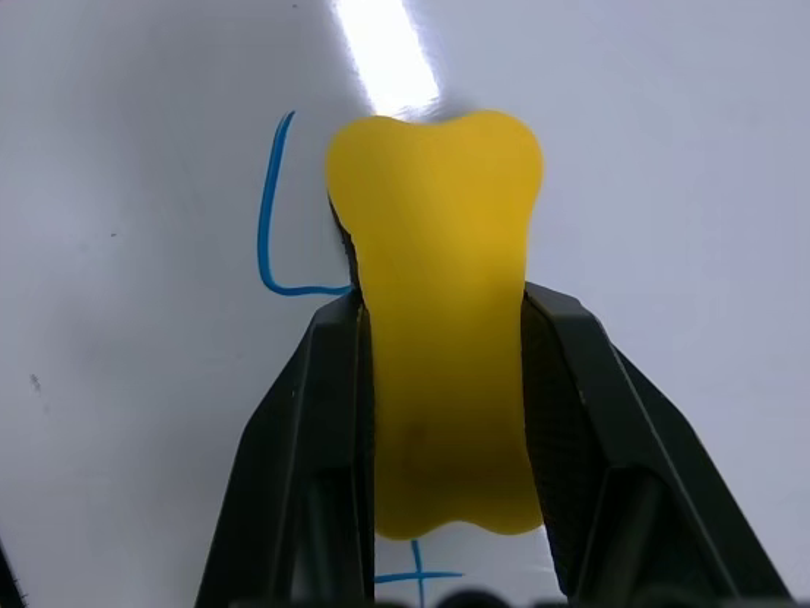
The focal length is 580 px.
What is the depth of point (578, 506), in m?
0.068
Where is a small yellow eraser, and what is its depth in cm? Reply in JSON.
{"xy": [432, 199], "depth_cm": 9.2}
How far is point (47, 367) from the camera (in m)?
0.117
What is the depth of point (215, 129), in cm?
11.6
